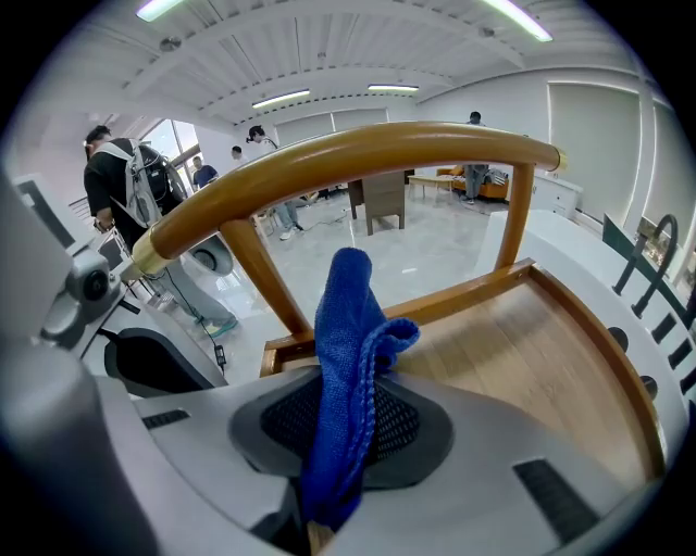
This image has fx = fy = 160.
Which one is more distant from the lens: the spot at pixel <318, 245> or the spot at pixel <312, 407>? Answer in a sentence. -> Between the spot at pixel <318, 245> and the spot at pixel <312, 407>, the object deeper in the scene is the spot at pixel <318, 245>.
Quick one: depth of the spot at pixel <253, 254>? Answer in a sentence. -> Relative to the camera, the spot at pixel <253, 254> sits at a depth of 9.4 cm.
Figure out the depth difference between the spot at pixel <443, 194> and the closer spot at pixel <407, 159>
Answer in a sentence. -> From the viewpoint, the spot at pixel <443, 194> is farther than the spot at pixel <407, 159> by approximately 282.2 cm.
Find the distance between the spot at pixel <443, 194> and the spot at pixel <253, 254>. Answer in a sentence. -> The distance of the spot at pixel <443, 194> from the spot at pixel <253, 254> is about 400.0 cm.
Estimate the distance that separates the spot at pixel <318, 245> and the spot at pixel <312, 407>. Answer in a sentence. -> The spot at pixel <318, 245> and the spot at pixel <312, 407> sit about 199.9 cm from each other.
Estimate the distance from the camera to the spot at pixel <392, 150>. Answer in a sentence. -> The spot at pixel <392, 150> sits 6.9 cm from the camera.
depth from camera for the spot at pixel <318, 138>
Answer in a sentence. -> The spot at pixel <318, 138> sits 6.7 cm from the camera.
